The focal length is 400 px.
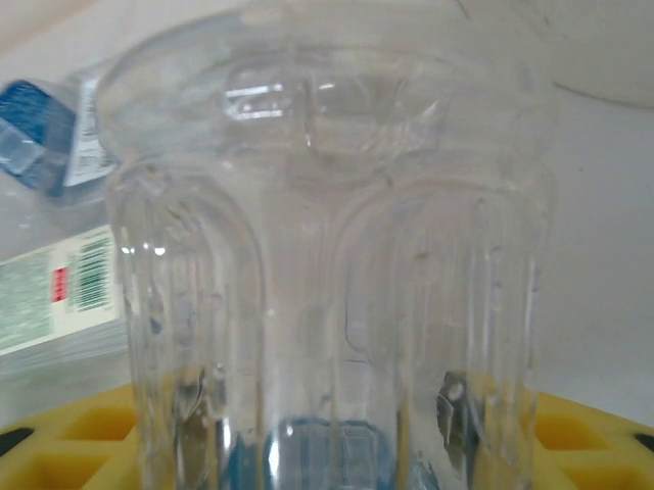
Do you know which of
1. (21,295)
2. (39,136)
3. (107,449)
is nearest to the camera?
(107,449)

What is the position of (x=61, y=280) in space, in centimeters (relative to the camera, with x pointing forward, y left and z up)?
(14.9, 9.8, -1.3)

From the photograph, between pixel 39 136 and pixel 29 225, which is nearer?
pixel 39 136

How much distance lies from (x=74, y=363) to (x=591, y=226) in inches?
8.18

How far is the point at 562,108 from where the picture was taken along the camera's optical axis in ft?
0.546

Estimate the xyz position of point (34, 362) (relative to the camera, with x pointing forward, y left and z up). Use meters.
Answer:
(0.158, 0.116, -0.047)

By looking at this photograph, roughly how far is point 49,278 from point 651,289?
21.9 centimetres

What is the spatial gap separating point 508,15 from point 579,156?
0.258ft

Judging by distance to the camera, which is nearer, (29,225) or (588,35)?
(588,35)

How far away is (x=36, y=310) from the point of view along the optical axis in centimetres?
15.1

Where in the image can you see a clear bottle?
[327,255]

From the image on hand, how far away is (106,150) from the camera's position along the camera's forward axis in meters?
0.184

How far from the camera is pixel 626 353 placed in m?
0.137

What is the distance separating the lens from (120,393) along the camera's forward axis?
76mm

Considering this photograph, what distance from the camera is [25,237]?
0.801 ft

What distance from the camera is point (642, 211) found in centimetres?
14.6

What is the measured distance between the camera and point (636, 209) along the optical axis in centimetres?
14.7
